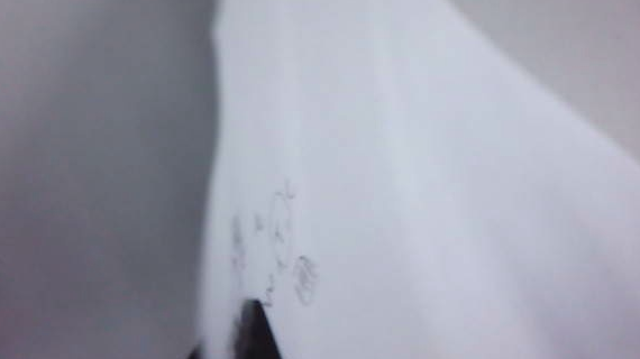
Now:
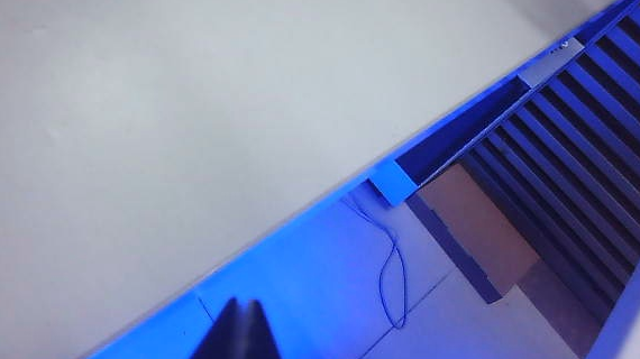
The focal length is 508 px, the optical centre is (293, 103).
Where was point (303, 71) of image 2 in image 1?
out of view
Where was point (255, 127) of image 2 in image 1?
out of view
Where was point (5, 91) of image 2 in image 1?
out of view
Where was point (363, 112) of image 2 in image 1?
out of view
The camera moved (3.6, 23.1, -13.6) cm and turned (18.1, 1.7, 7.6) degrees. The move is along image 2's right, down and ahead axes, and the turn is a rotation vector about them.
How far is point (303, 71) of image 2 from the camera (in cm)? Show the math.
Match in image 1: out of view, so can't triangulate
Depth ≈ 23.5 cm
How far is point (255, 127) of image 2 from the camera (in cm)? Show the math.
Match in image 1: out of view, so can't triangulate
Depth ≈ 20.7 cm
